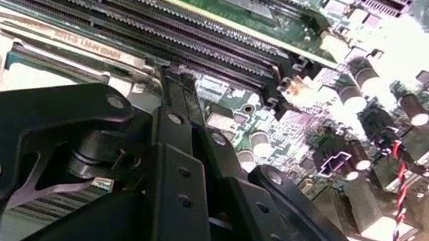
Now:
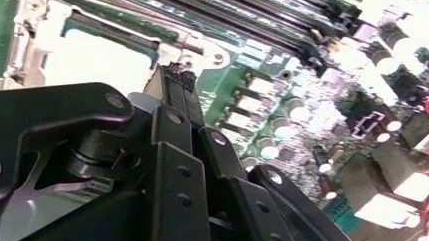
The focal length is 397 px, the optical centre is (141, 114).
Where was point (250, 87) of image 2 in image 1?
[209, 122]
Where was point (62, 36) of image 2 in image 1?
[6, 69]
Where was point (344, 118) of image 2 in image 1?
[312, 152]
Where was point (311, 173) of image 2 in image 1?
hidden
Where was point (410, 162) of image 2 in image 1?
[379, 202]
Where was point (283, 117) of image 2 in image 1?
[248, 150]
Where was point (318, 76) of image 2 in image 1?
[277, 118]
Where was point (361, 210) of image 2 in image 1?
out of view
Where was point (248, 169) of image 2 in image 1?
hidden
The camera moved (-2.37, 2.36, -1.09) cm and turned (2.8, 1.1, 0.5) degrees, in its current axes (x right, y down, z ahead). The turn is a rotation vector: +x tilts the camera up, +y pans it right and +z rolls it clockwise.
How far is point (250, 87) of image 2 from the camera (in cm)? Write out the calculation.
Match in image 1: (209, 122)
Lens distortion: small
With the camera's turn undone = (209, 122) rotated by (-2.8, -1.1, -0.5) degrees = (201, 141)
Parallax in y = 141 - 87 = 54 px
Pixels from centre = 141 - 114 = 27 px
Depth = (focal length × move down - pixels from centre × move ahead) / parallax = (397 × 2.36 - 27 × (-1.09)) / 54 = (936.92 - (-29.43)) / 54 = 966.35 / 54 = 17.9 cm
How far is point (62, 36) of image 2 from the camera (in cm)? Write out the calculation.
Match in image 1: (6, 69)
Lens distortion: small
With the camera's turn undone = (6, 69) rotated by (-2.8, -1.1, -0.5) degrees = (-2, 90)
Parallax in x = -2 - 62 = -64 px
Pixels from centre = -2 - 141 = -143 px
Depth = (focal length × move right - pixels from centre × move ahead) / parallax = (397 × (-2.37) - (-143) × (-1.09)) / (-64) = (-940.89 - 155.87) / (-64) = -1096.76 / (-64) = 17.1 cm
